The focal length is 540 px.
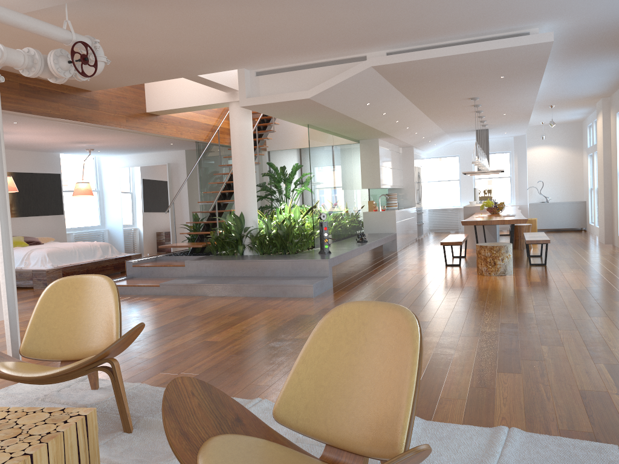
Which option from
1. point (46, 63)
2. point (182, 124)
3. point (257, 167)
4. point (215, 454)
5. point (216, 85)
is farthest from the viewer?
point (257, 167)

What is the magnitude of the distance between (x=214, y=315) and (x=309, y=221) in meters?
3.59

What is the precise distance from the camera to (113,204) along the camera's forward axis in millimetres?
12491

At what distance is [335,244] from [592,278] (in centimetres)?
371

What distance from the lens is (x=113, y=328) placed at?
3064 mm

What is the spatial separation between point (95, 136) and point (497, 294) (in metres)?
6.79

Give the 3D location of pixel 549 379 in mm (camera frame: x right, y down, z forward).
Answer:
(1402, 865, 3137)

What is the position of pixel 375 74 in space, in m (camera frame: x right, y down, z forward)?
(0.76, -1.80, 6.14)

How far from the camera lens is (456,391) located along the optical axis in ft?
9.92

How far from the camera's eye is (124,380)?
353 centimetres

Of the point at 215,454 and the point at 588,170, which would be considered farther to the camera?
the point at 588,170

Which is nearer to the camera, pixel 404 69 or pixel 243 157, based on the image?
pixel 404 69

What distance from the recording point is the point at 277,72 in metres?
6.36

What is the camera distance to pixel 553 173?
1378 cm

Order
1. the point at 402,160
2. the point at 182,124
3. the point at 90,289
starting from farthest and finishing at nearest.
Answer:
the point at 402,160, the point at 182,124, the point at 90,289

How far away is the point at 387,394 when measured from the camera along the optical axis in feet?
5.72

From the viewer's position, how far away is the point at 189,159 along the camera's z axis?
38.9 ft

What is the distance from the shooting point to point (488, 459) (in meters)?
2.21

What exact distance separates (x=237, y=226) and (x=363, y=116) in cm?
246

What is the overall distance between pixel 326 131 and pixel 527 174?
7498 millimetres

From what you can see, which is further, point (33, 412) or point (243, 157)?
point (243, 157)

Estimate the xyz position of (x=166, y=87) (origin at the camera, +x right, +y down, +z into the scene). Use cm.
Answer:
(-213, -215, 800)

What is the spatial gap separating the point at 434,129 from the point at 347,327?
10.2 metres
